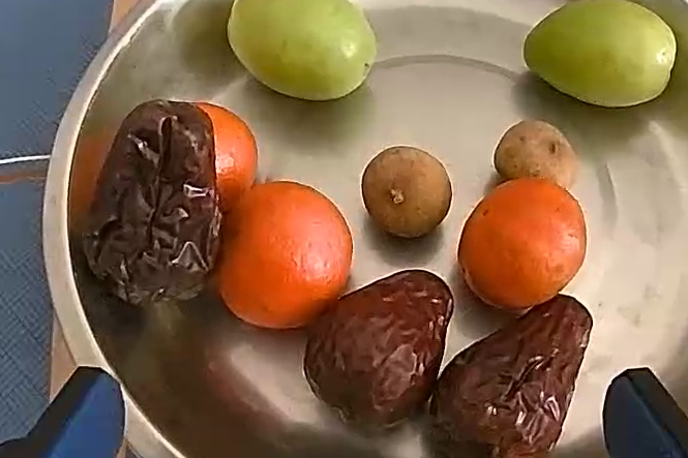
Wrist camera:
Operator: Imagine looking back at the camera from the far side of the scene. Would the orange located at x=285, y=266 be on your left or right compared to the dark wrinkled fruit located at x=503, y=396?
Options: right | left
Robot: right
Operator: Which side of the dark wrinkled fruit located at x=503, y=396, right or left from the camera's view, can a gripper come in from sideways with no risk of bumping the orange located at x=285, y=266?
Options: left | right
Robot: right
